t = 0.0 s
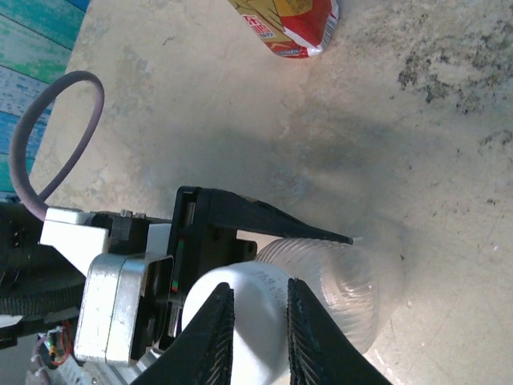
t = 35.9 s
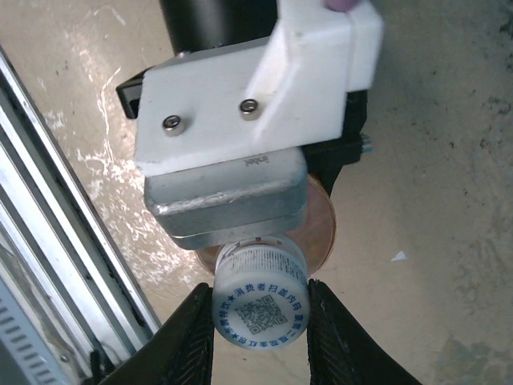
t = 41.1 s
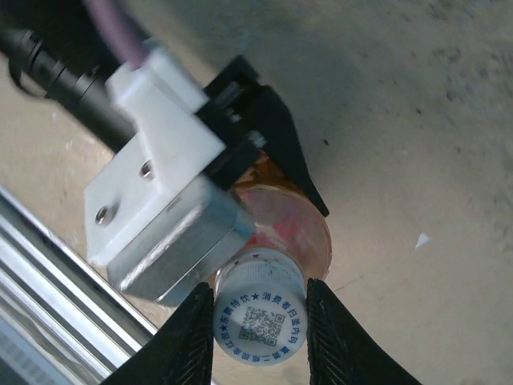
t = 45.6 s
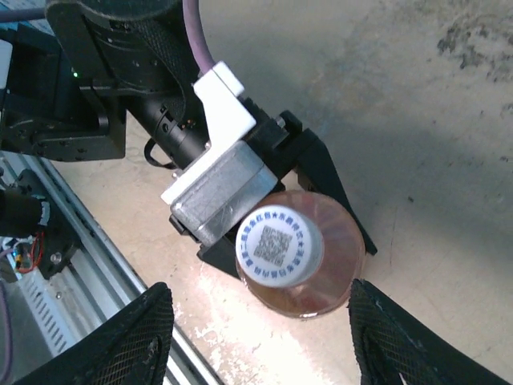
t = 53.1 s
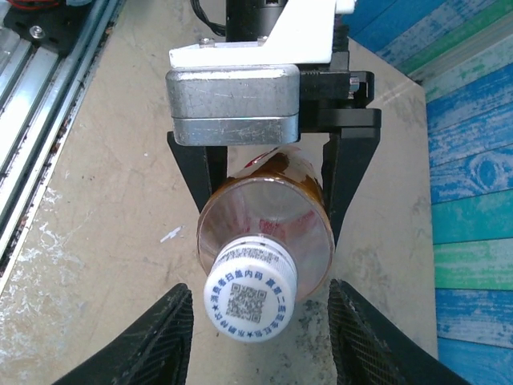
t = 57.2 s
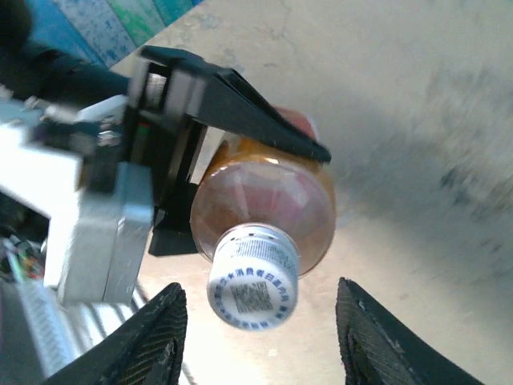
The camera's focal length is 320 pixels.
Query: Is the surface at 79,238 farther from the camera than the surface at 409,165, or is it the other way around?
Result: the surface at 409,165
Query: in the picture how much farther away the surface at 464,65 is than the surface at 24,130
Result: 37.1 cm
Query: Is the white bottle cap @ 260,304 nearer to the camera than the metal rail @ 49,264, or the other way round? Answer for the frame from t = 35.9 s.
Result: the white bottle cap
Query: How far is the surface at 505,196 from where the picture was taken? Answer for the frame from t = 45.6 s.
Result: 24.6 cm
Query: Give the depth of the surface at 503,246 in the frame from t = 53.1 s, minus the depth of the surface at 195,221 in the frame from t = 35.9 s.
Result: 49.8 cm
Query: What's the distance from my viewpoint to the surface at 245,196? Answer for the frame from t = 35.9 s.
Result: 7.9 cm
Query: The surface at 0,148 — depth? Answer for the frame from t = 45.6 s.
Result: 20.4 cm
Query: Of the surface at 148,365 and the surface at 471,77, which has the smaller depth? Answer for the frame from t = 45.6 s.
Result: the surface at 148,365
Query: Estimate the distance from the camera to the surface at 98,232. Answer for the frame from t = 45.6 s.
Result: 41.9 cm
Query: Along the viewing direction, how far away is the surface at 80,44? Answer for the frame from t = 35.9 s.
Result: 25.1 cm
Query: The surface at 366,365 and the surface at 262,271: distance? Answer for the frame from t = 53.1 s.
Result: 3.9 cm
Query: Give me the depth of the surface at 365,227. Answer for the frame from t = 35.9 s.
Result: 28.1 cm
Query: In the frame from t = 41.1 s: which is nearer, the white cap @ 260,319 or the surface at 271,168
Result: the white cap @ 260,319
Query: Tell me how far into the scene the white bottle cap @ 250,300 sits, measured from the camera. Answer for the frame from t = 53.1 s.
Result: 9.9 cm
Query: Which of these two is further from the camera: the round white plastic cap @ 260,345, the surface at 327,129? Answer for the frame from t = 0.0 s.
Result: the surface at 327,129
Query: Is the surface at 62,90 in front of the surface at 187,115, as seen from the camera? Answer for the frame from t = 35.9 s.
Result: no
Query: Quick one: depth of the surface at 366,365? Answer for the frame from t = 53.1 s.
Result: 6.7 cm
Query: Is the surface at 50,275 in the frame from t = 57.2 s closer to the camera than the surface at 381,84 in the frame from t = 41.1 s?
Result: yes
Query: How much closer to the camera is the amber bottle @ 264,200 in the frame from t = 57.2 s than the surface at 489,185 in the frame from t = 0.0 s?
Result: 10.1 cm
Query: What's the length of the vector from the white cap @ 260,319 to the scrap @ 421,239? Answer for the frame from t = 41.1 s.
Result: 22.4 cm
